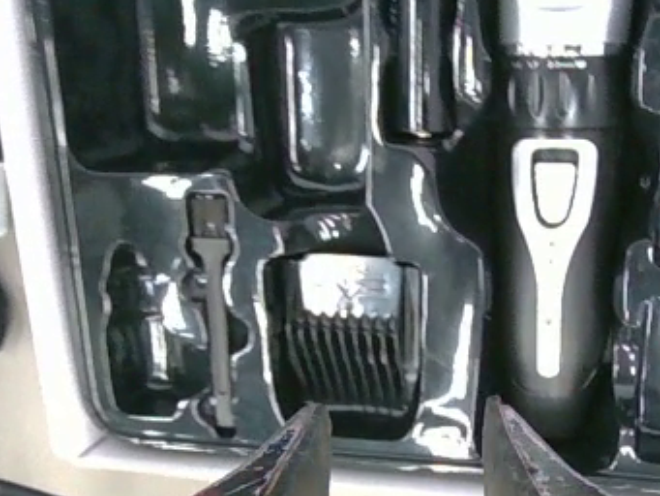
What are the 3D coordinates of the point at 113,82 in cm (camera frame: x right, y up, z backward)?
(-7.3, 5.6, -27.8)

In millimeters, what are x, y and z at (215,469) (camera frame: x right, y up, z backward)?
(-39, -77, -263)

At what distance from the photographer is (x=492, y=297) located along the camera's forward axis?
0.231 meters

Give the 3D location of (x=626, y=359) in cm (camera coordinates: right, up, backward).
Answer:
(9.3, -3.5, -22.8)

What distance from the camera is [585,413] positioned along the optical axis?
0.241m

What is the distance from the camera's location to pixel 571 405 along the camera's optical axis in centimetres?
23.9

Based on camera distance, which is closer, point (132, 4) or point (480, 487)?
point (480, 487)

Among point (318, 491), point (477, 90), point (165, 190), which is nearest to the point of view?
point (318, 491)

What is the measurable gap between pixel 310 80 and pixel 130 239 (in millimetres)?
79

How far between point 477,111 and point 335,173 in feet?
0.195

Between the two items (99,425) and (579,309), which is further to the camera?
(99,425)

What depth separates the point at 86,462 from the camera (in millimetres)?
279

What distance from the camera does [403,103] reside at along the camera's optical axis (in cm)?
22.6

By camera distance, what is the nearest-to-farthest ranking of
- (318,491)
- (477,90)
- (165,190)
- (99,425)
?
1. (318,491)
2. (477,90)
3. (165,190)
4. (99,425)

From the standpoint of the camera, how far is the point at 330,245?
25.1 cm

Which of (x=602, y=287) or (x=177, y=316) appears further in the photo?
(x=177, y=316)

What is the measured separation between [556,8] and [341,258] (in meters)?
0.099

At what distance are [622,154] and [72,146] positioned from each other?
173mm

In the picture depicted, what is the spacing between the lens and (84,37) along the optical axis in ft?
0.869

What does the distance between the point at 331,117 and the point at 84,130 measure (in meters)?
0.081

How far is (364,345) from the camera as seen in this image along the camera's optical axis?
0.817 ft

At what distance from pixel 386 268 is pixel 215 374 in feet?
0.231

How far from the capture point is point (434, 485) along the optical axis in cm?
24.1
